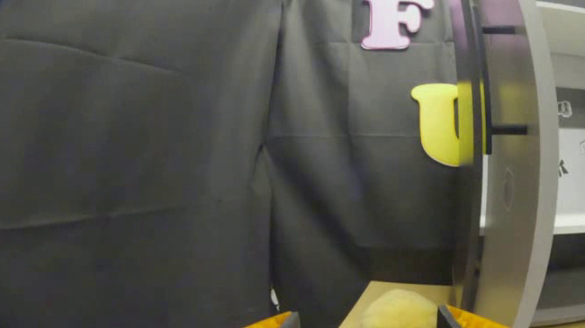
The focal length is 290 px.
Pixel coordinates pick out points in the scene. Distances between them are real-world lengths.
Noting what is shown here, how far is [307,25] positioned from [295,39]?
8.8 cm

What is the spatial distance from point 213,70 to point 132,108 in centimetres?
31.1

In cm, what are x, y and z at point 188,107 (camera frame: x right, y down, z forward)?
(-29.6, -17.3, 75.2)

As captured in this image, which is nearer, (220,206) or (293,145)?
(220,206)

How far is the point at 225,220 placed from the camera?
830mm

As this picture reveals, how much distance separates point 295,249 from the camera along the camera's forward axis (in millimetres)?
973

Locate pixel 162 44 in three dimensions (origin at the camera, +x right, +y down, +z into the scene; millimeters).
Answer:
(-374, -353, 661)

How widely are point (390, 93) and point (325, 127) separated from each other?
0.245m

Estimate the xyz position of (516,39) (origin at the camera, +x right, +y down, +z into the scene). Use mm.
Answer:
(170, -119, 158)

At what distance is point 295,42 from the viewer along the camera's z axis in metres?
1.052

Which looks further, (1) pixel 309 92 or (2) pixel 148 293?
(1) pixel 309 92

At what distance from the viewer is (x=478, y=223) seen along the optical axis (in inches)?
13.72

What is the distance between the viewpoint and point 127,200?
1.943 feet

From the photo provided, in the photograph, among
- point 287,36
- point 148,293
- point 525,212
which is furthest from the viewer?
point 287,36

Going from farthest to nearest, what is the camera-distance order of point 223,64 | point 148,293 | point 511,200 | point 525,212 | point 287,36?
point 287,36, point 223,64, point 148,293, point 511,200, point 525,212

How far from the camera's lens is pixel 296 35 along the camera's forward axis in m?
1.059

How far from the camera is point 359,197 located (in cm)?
88.9

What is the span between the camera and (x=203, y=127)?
2.609ft

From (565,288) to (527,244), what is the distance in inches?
19.09

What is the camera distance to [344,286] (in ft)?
3.061

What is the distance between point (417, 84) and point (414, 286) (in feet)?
2.498

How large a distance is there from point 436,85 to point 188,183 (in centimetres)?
79.6

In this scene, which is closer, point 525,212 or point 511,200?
point 525,212
